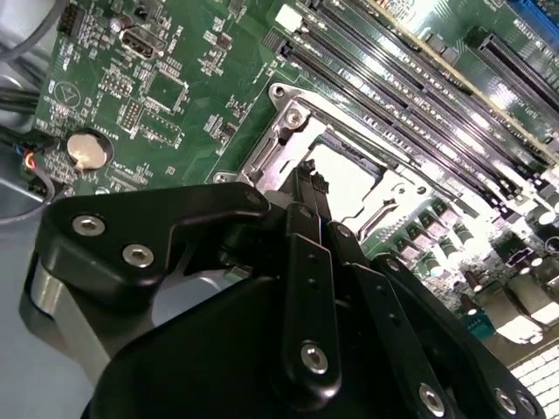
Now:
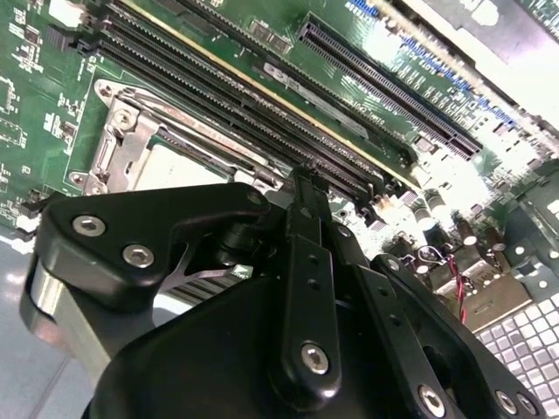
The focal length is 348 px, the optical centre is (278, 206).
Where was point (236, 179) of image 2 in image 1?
[383, 178]
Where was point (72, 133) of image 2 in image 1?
[231, 133]
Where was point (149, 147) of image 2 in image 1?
[311, 147]
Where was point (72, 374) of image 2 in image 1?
hidden
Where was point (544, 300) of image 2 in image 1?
out of view
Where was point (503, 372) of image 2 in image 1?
on the gripper
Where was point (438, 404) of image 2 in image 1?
on the gripper
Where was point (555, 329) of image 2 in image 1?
out of view
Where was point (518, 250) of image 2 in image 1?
out of view
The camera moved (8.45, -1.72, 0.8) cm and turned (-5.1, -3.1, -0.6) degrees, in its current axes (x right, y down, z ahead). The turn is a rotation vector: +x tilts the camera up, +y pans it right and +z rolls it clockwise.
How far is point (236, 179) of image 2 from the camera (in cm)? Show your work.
Same point in image 1: (383, 178)
Lens distortion: small
Without the rotation = (383, 178) rotated by (5.1, 3.1, 0.6) degrees = (406, 147)
Parallax in x = 406 - 236 = 170 px
Pixels from centre = 406 - 278 = 128 px
Depth = (focal length * move right - pixels from centre * move ahead) / parallax = (348 * 8.45 - 128 * 0.8) / 170 = (2940.6 - 102.4) / 170 = 2838.2 / 170 = 16.7 cm
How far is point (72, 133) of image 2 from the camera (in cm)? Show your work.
Same point in image 1: (231, 133)
Lens distortion: small
Without the rotation = (231, 133) rotated by (5.1, 3.1, 0.6) degrees = (250, 100)
Parallax in x = 250 - 72 = 178 px
Pixels from centre = 250 - 278 = -28 px
Depth = (focal length * move right - pixels from centre * move ahead) / parallax = (348 * 8.45 - (-28) * 0.8) / 178 = (2940.6 - (-22.4)) / 178 = 2963 / 178 = 16.6 cm
